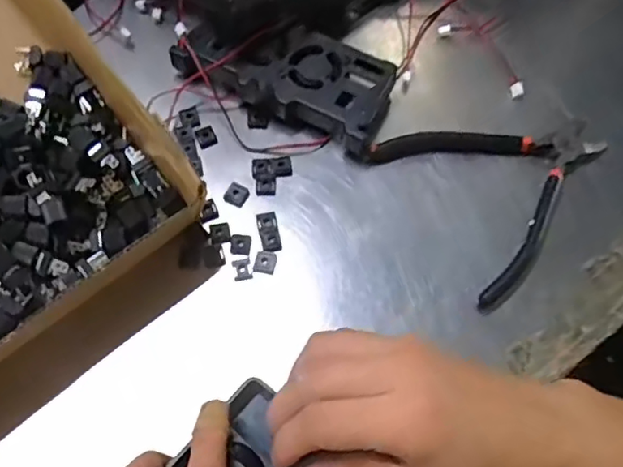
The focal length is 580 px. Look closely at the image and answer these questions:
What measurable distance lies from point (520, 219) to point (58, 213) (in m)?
0.281

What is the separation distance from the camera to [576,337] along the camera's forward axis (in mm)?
356

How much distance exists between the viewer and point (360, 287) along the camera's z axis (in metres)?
0.367

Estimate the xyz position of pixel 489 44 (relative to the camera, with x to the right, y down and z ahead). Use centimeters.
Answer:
(12.4, -13.1, 45.5)

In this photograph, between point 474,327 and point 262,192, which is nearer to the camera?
point 474,327

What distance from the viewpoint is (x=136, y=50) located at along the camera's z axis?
0.459m

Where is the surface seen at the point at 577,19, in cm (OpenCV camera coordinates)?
(19.3, -15.2, 47.9)

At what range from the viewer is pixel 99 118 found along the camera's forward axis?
37.3 centimetres

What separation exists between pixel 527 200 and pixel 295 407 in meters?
0.225

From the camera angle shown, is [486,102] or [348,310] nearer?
[348,310]

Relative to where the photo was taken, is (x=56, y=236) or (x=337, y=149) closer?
(x=56, y=236)

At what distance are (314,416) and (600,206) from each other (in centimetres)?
25.5

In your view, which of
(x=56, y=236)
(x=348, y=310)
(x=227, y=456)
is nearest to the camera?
(x=227, y=456)

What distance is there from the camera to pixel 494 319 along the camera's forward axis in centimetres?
35.2

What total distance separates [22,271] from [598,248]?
1.143ft

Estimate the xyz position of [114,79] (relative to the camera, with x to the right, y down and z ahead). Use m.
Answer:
(-0.116, -0.088, 0.349)

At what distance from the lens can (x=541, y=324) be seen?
13.90 inches

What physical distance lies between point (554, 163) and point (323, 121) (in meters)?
0.152

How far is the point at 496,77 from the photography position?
44.8cm

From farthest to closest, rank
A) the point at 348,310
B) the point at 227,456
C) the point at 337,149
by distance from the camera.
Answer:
the point at 337,149
the point at 348,310
the point at 227,456

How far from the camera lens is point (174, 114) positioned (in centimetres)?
41.6

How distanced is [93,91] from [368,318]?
227 mm

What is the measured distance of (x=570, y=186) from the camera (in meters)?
0.400
